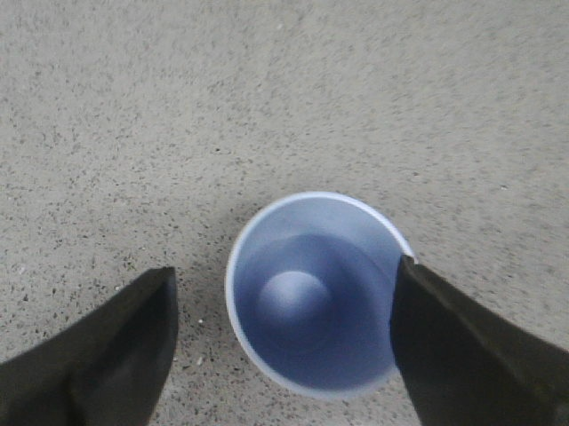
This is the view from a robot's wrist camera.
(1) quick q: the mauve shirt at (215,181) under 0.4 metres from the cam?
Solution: I can't find the mauve shirt in this picture.
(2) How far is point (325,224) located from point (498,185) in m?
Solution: Approximately 0.173 metres.
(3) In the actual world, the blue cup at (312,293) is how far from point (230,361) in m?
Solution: About 0.064 metres apart.
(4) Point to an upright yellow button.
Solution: I can't spot any upright yellow button.
